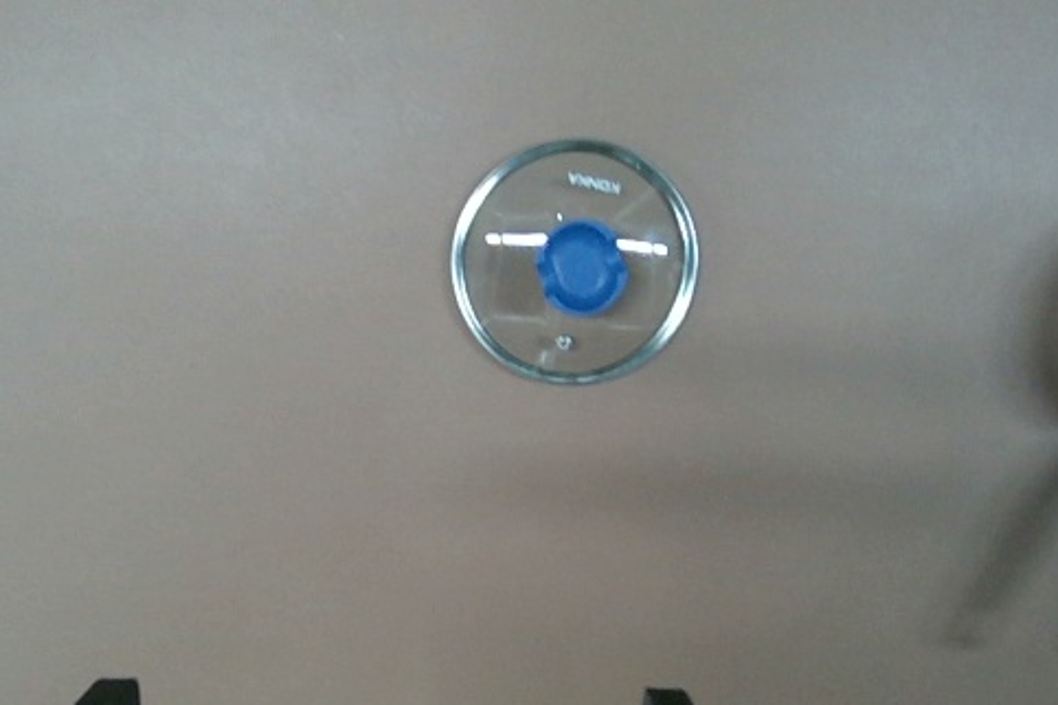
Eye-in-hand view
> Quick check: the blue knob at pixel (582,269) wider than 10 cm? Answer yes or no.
no
